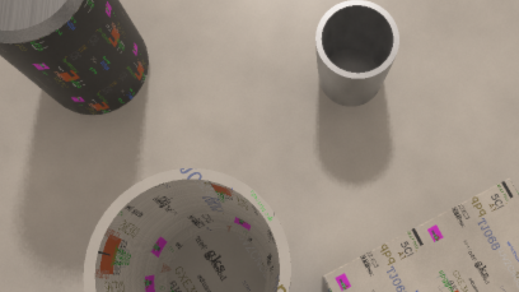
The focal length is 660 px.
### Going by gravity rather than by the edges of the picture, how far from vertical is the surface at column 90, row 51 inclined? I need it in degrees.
about 0 deg

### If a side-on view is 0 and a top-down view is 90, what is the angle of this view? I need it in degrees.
about 76 deg

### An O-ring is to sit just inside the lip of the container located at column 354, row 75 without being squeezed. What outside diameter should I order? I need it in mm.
about 39 millimeters

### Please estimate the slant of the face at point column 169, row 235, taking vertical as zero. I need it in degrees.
about 11 deg

